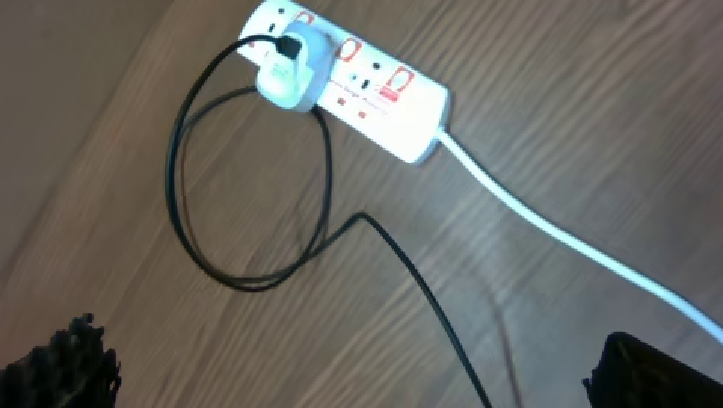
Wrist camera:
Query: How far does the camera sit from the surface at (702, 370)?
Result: about 330 mm
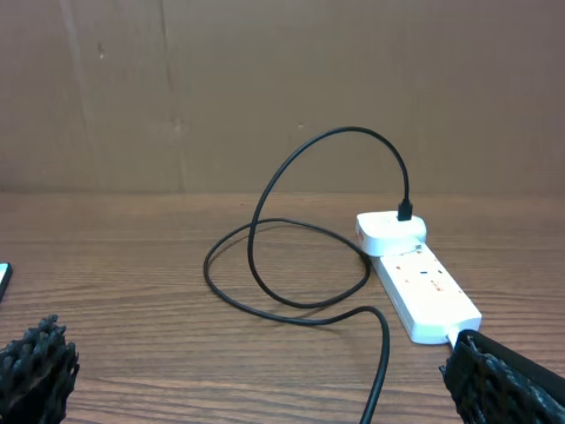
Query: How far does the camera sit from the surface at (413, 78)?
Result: about 550 mm
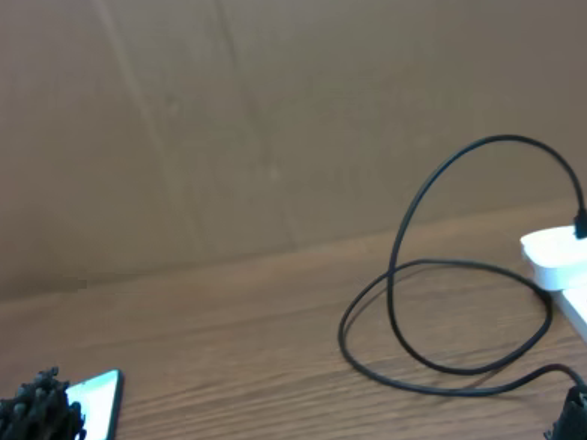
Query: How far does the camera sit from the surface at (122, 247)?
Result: about 730 mm
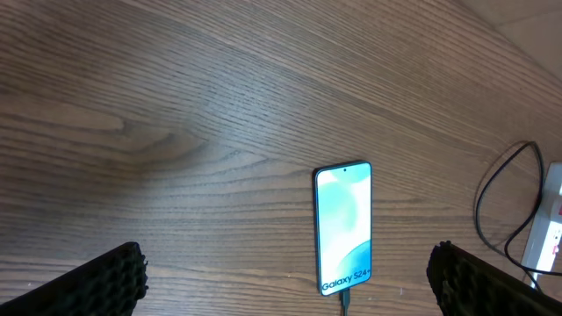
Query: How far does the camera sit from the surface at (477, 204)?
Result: about 445 mm
